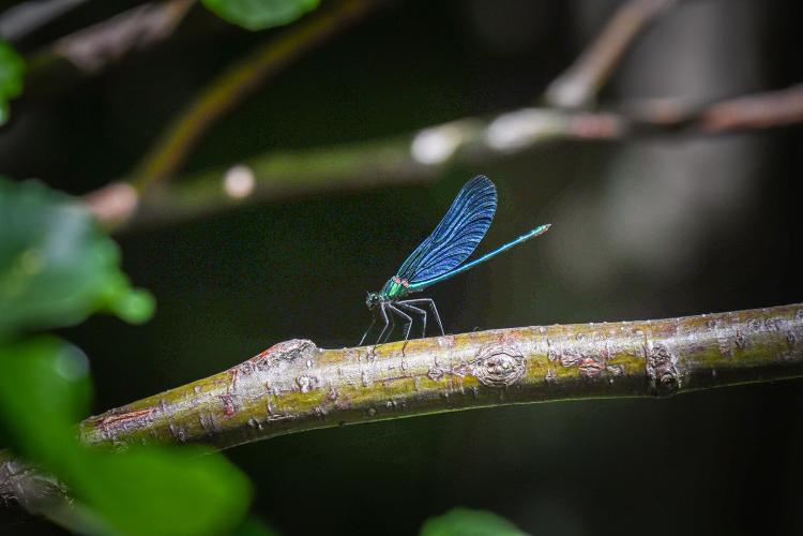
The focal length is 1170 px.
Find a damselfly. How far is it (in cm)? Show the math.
Position in the image: (441, 258)
Endpoints: (362, 342), (495, 188)
Span in the image = √((495 - 362)² + (342 - 188)²) = 203 px
True span ≈ 4.5 cm
Distance = focal length × true span / span in the image = 1170 × 4.5 / 203 = 25.9 cm
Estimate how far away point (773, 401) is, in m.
0.33
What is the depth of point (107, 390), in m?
0.31
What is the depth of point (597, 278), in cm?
33.7
